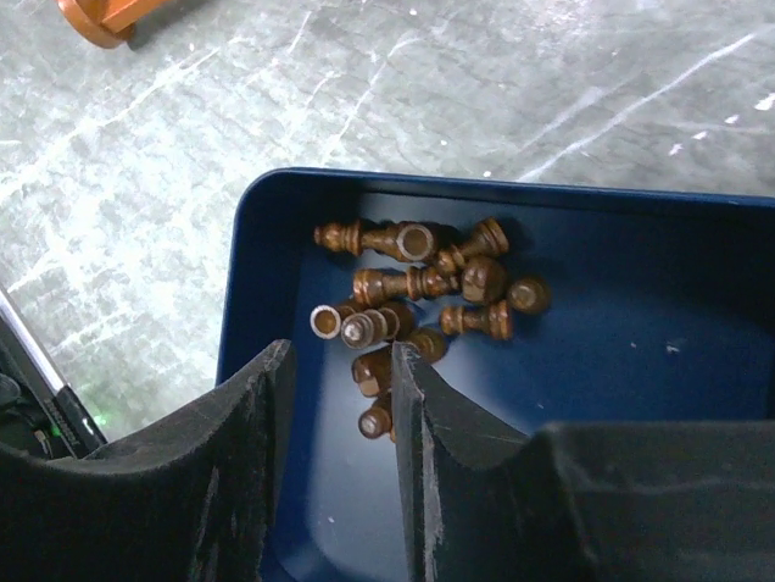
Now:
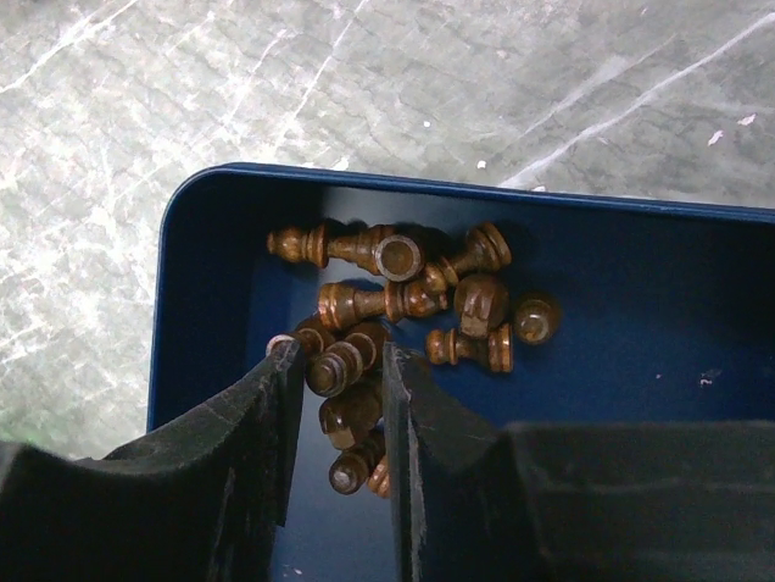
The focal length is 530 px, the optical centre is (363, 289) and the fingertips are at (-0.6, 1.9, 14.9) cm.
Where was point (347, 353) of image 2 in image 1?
[375, 317]
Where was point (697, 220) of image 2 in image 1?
[666, 205]
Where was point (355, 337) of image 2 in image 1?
[382, 311]
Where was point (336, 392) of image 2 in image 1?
[365, 349]
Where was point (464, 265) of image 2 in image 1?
[470, 251]
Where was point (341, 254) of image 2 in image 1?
[373, 244]
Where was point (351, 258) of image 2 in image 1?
[380, 247]
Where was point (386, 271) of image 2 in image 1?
[407, 254]
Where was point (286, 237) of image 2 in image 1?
[329, 230]
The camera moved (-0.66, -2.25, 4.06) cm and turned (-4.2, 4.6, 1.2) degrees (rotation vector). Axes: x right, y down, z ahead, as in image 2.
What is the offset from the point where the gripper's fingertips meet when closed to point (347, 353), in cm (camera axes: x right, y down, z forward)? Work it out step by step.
Same point in image 1: (375, 317)
Lens distortion: small
Without the rotation = (375, 317) rotated by (4.2, -4.6, -1.2) degrees = (333, 278)
Parallax in y = 278 - 353 = -75 px
Pixels from centre = 278 - 289 = -11 px
Depth = (focal length · move down - pixels from centre · move ahead) / parallax = (530 · (-2.25) - (-11) · 4.06) / (-75) = (-1192.5 - (-44.66)) / (-75) = -1147.84 / (-75) = 15.3 cm
Right of the camera = (x - centre x) · depth / focal length = (347 - 363) · 15.3 / 530 = -0.5 cm
Down from the camera = (y - centre y) · depth / focal length = (353 - 289) · 15.3 / 530 = 1.8 cm
Offset = (right, down, depth) - fingertips = (-0.5, 1.8, 15.3) - (-0.6, 1.9, 14.9) = (0.1, -0.1, 0.4) cm
If I closed now, would that point be between the fingertips? yes
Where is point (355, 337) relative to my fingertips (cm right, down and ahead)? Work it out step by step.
Same point in image 1: (382, 311)
Lens distortion: small
Without the rotation = (382, 311) rotated by (4.2, -4.6, -1.2) degrees = (339, 272)
Parallax in y = 272 - 337 = -65 px
Pixels from centre = 272 - 289 = -17 px
Depth = (focal length · move down - pixels from centre · move ahead) / parallax = (530 · (-2.25) - (-17) · 4.06) / (-65) = (-1192.5 - (-69.02)) / (-65) = -1123.48 / (-65) = 17.3 cm
Right of the camera = (x - centre x) · depth / focal length = (355 - 363) · 17.3 / 530 = -0.3 cm
Down from the camera = (y - centre y) · depth / focal length = (337 - 289) · 17.3 / 530 = 1.6 cm
Offset = (right, down, depth) - fingertips = (-0.3, 1.6, 17.3) - (-0.6, 1.9, 14.9) = (0.3, -0.3, 2.4) cm
If I closed now, would that point be between the fingertips? no
